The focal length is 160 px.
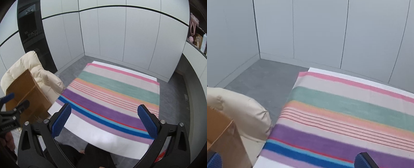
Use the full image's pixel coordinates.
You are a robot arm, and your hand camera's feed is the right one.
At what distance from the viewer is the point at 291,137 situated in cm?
40.6

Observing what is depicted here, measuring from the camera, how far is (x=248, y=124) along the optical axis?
419 millimetres

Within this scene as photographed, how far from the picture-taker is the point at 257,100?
3.882 ft

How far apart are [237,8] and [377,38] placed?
1204mm

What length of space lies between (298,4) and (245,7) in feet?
1.631

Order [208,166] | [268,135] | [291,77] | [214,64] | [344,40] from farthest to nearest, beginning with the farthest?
[291,77] > [344,40] > [214,64] > [268,135] > [208,166]

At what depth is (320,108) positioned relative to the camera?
504mm

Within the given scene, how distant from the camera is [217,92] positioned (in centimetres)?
43.3

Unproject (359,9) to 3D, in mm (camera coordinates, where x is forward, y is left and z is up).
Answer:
(1101, -395, 587)

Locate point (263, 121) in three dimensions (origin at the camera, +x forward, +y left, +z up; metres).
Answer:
(0.413, 0.127, -0.101)

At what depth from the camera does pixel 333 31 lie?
1287mm

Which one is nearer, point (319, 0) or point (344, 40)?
point (319, 0)

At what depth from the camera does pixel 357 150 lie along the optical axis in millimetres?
386

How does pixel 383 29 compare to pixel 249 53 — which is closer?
pixel 383 29

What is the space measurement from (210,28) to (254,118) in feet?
3.243

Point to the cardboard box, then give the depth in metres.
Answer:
[234, 140], 0.238 metres

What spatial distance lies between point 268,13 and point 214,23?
54.8 cm

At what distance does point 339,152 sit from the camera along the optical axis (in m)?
0.380
